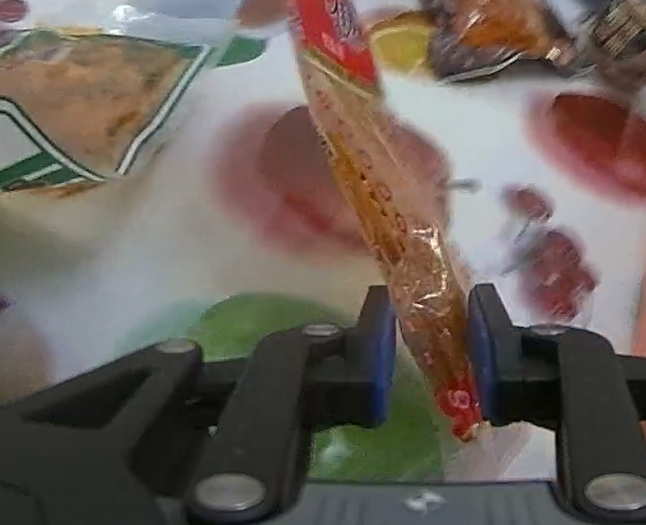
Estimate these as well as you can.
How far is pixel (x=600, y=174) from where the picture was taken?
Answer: Somewhere near 314 millimetres.
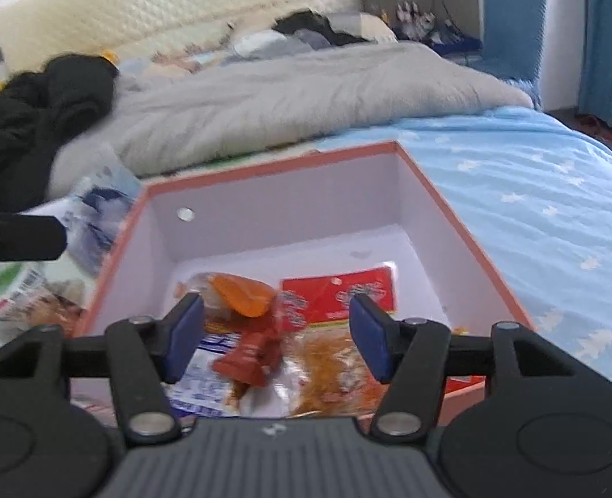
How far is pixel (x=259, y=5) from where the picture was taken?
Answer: Somewhere near 1689 millimetres.
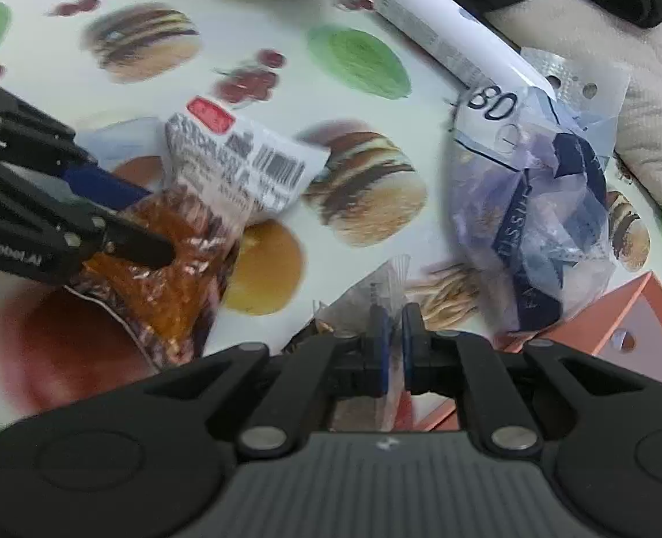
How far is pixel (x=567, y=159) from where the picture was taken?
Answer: Somewhere near 242 millimetres.
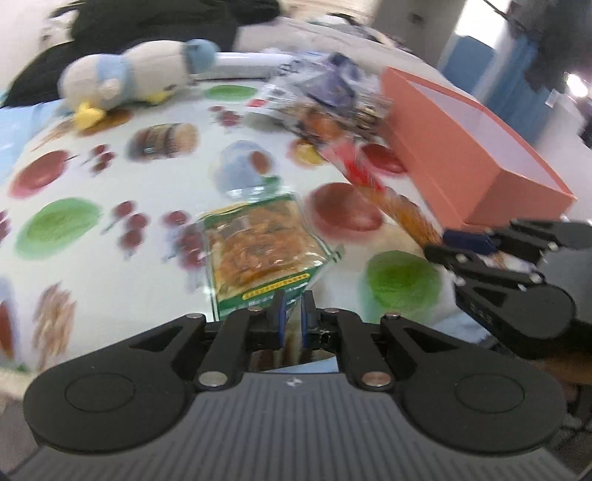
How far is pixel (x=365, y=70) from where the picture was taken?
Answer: Somewhere near 710 millimetres.
